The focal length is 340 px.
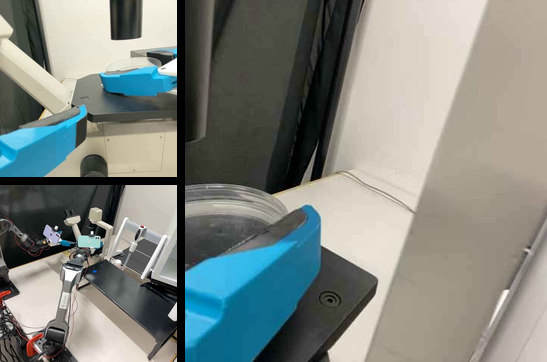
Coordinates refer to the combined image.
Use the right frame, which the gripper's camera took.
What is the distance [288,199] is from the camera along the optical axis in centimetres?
64.2

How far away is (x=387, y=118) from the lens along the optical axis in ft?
2.563

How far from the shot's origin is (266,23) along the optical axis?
64.9cm

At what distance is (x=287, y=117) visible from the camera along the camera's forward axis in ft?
2.635

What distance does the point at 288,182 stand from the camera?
2.955ft

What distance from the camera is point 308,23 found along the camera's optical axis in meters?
0.741

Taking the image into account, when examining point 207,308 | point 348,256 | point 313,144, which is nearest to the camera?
point 207,308

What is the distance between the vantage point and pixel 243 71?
652 mm

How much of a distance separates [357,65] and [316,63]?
10.2 centimetres

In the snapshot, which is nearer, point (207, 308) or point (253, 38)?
point (207, 308)

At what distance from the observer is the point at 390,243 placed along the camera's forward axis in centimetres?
57.9

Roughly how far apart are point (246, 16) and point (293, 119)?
264 millimetres

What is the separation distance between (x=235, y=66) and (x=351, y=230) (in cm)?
37.8

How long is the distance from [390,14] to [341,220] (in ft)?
1.441

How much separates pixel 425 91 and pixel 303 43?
29.1cm

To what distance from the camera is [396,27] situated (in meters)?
0.715

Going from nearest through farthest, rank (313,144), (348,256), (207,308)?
(207,308) → (348,256) → (313,144)

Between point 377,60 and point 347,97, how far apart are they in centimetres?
11.2

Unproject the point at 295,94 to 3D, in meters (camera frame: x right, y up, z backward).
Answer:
(-0.167, 0.204, -0.796)

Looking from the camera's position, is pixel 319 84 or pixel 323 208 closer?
pixel 323 208

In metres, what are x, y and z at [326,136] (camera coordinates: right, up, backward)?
(-0.100, 0.111, -0.849)

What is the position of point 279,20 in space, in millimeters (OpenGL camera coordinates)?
(-172, 321, -673)
